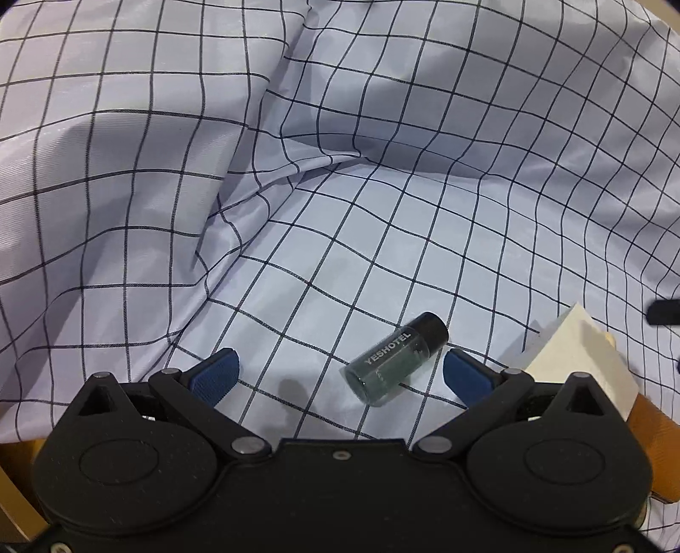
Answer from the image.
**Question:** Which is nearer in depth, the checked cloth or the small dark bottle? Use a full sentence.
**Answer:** Comparing the checked cloth with the small dark bottle, the nearer to the camera is the small dark bottle.

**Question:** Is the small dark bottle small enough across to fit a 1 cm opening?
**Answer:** No.

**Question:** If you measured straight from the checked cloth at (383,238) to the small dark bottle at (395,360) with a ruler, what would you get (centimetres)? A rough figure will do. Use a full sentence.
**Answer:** distance from the checked cloth to the small dark bottle is roughly 11 cm

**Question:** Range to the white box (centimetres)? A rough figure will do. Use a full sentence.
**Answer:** The white box lies at roughly 14 cm from the camera.

